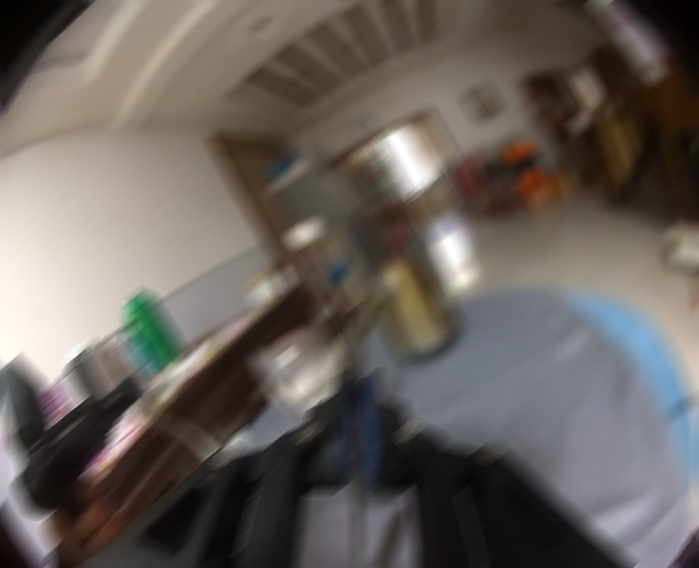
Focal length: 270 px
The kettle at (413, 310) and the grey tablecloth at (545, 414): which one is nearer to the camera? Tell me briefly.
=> The grey tablecloth, I think.
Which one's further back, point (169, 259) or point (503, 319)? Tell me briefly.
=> The more distant is point (169, 259).
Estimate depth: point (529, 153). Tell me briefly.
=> 2601 mm from the camera.
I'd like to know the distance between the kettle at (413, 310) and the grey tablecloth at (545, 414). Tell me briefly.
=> Roughly 304 mm.
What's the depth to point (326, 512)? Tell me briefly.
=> I'd estimate 305 mm.
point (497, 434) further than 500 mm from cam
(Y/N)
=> N
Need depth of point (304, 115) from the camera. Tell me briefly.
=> I'd say 3284 mm.
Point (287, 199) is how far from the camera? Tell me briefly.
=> The camera is 2860 mm from point (287, 199).
